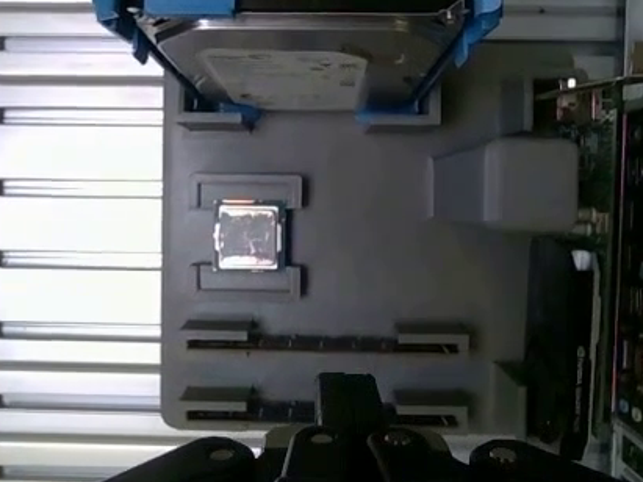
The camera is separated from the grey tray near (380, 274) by 32.8 cm.
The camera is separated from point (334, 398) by 14.2 cm.
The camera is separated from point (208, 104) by 29.6 cm.
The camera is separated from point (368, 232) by 32.6 cm.
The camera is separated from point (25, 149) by 32.9 cm.
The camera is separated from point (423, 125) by 29.2 cm.
